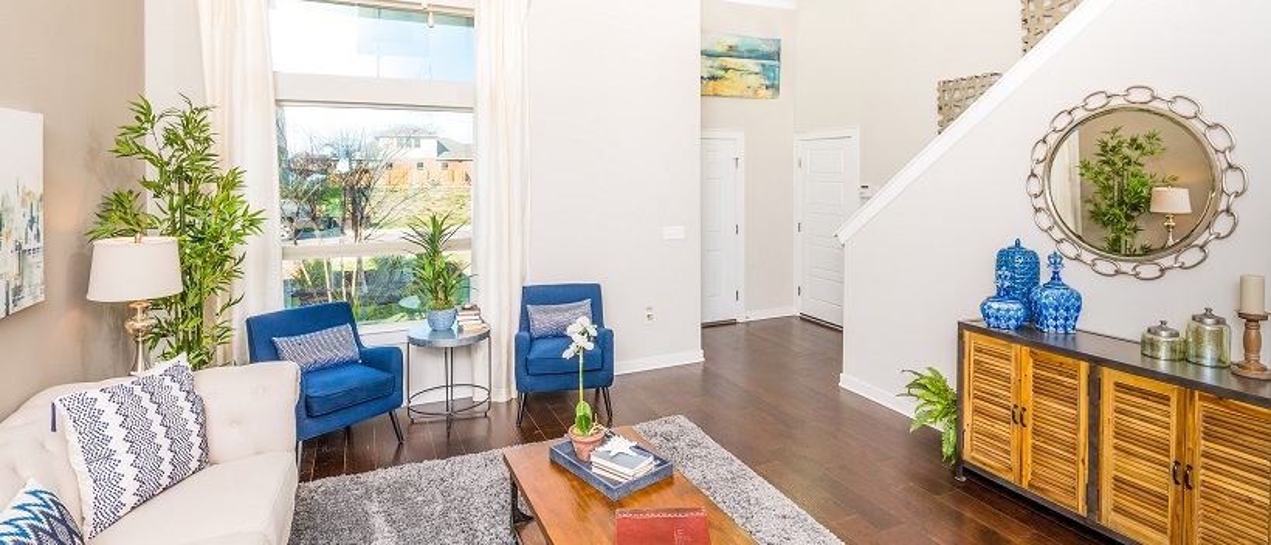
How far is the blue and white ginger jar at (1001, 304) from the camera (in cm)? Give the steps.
Endpoints: (1004, 271), (1004, 330)
Physical size ≈ 31.2 cm
Size in pixels = 330 - 271 = 59 px
Focal length ≈ 670 px
Depth = focal length × physical size / size in pixels = 670 × 31.2 / 59 = 354.3 cm
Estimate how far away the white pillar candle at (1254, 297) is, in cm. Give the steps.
Endpoints: (1252, 274), (1252, 315)
Physical size ≈ 16.2 cm
Size in pixels = 315 - 274 = 41 px
Depth = focal length × physical size / size in pixels = 670 × 16.2 / 41 = 264.7 cm
